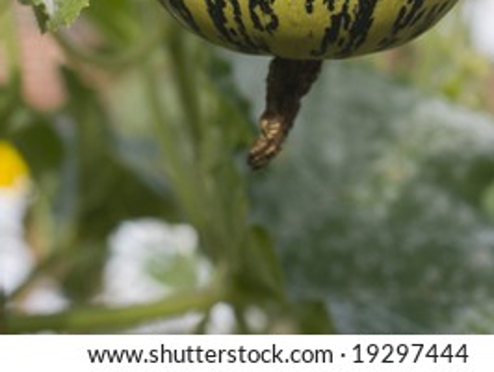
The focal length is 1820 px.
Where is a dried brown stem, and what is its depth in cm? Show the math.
Location: (281, 105)
Edge pixels: (255, 168), (301, 60)
Size in pixels = √((301 - 255)² + (168 - 60)²) = 117 px
Physical size ≈ 3.5 cm
Depth = focal length × physical size / size in pixels = 1820 × 3.5 / 117 = 54.4 cm
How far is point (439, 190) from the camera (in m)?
0.813
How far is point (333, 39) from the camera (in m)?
0.518
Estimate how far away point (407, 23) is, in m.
0.525
